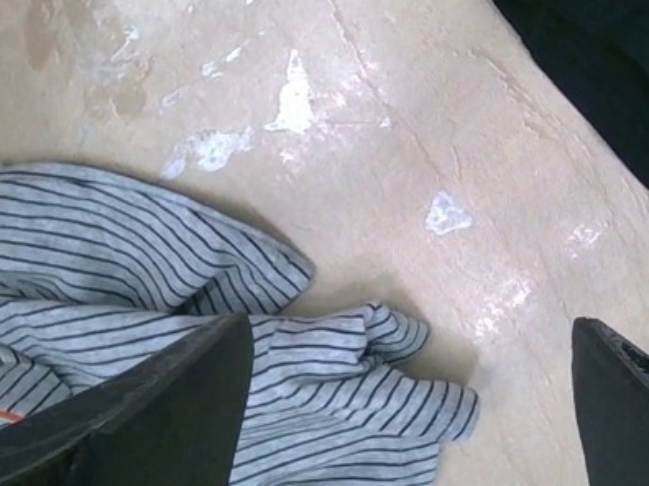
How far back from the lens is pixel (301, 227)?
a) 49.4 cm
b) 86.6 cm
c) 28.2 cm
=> c)
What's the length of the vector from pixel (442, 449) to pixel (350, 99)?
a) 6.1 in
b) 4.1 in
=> a)
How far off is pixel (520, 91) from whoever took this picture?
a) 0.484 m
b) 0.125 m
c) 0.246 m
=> c)
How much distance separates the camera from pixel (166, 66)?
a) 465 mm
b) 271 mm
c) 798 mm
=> b)
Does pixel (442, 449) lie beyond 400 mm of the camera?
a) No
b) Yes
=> a)
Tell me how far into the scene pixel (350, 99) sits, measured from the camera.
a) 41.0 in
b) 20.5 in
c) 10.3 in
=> c)
